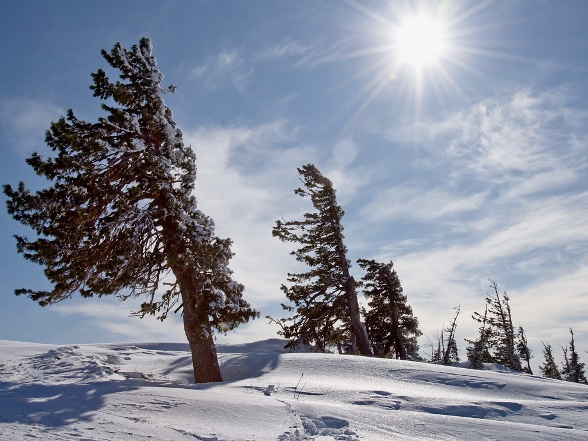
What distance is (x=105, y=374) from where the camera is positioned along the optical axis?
28.5ft

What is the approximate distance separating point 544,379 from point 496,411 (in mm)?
7349

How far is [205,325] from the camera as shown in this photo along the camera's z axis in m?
10.6

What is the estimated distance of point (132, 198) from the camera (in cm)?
1102

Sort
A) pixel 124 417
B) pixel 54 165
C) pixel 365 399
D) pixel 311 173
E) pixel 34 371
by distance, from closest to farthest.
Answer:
pixel 124 417 < pixel 365 399 < pixel 34 371 < pixel 54 165 < pixel 311 173

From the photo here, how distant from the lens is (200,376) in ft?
34.2

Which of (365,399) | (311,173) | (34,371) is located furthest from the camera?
(311,173)

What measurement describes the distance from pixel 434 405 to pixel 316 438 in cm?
298

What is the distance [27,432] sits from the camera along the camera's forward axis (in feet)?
12.5

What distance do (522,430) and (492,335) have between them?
38.1 metres

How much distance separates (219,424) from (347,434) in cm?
165

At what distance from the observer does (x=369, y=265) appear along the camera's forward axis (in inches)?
1072

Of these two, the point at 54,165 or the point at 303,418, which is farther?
the point at 54,165

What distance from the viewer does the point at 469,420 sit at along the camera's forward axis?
18.8ft

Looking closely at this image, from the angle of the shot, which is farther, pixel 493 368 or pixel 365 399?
pixel 493 368

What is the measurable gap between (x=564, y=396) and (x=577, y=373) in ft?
145

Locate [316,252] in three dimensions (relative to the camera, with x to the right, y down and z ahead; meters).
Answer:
(1.42, 1.99, 23.21)

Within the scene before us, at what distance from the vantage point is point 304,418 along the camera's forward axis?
526cm

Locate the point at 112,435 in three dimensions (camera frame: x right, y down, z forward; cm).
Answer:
(-194, 231, 395)

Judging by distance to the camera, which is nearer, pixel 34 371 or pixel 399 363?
pixel 34 371

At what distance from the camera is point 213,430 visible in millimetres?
4477

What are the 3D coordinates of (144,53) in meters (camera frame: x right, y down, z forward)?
(-5.14, -5.74, 12.69)

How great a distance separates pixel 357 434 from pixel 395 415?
4.01ft
